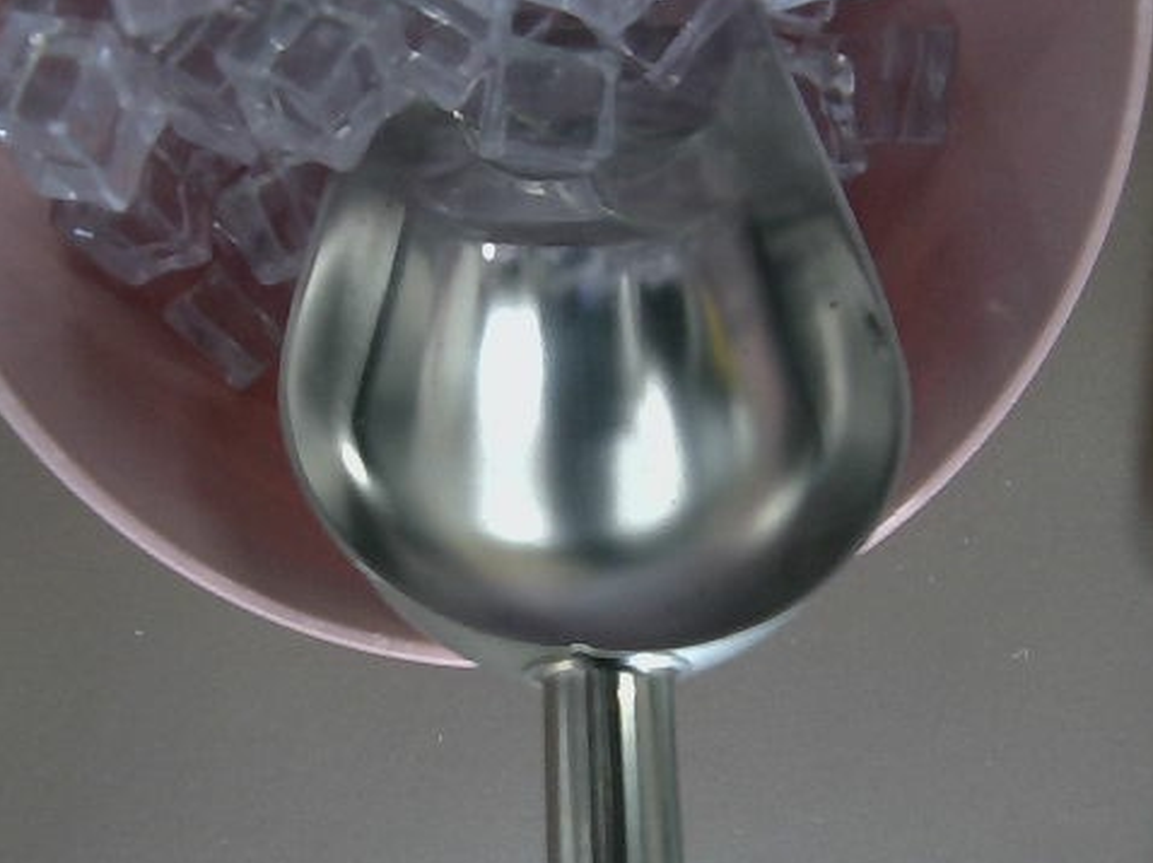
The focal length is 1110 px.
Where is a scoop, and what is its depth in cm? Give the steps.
Pixel: (599, 406)
Edge pixels: (432, 634), (906, 423)
Span in pixels = sqrt((906 - 432)^2 + (634 - 423)^2) = 519 px
Physical span: about 7.0 cm
Distance from the camera = focal length * physical span / span in pixels = 1110 * 7.0 / 519 = 15.0 cm
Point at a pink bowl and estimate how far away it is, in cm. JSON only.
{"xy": [985, 225], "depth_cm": 20.6}
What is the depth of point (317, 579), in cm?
18.7
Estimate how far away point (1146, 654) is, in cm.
33.4
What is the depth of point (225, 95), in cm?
19.5
